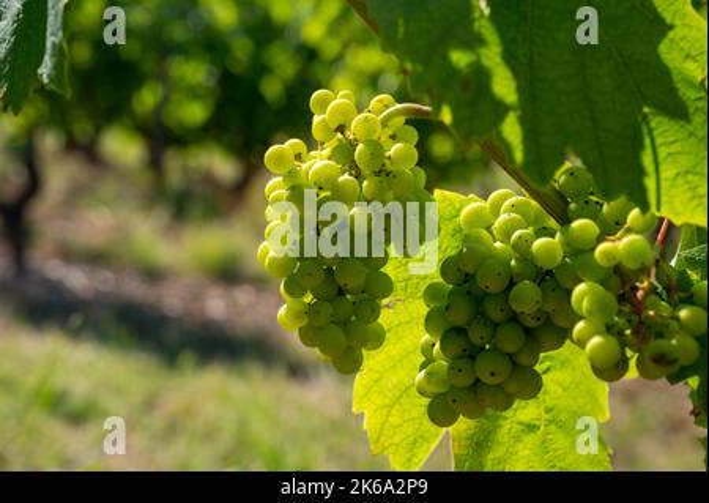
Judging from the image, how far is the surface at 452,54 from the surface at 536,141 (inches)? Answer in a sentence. Measured in 3D, the distance from the surface at 452,54 to the surface at 536,141 is 1.9 inches.
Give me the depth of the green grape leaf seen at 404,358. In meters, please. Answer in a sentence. From the lens, the green grape leaf seen at 404,358 is about 0.899 meters away.
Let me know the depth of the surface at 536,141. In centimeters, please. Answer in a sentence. The z-distance from the camera to the surface at 536,141 is 70.0 centimeters.
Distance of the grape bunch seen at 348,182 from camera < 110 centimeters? yes
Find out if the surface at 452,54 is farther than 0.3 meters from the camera yes
